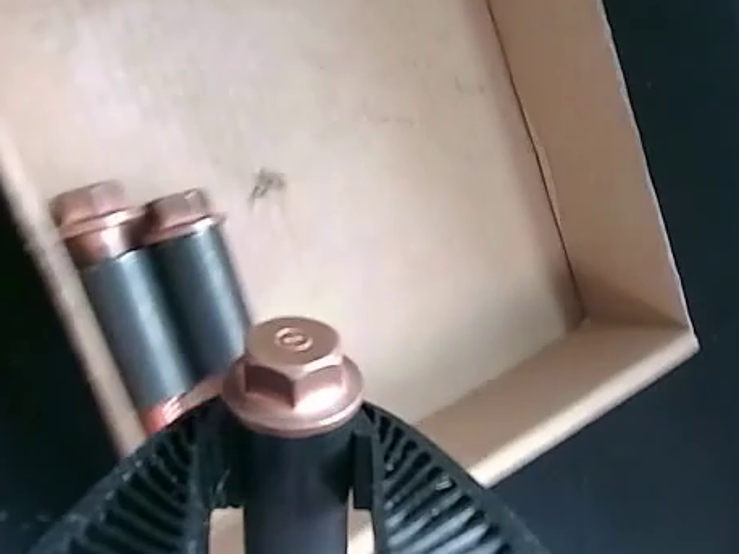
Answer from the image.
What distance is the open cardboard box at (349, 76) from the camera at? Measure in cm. 21.1
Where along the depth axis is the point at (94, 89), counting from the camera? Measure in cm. 17.6
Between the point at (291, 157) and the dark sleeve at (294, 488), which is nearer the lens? dark sleeve at (294, 488)
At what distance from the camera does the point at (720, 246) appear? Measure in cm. 29.7
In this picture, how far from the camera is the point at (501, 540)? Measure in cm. 9.4
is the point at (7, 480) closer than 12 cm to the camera No.
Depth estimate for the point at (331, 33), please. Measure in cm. 20.9
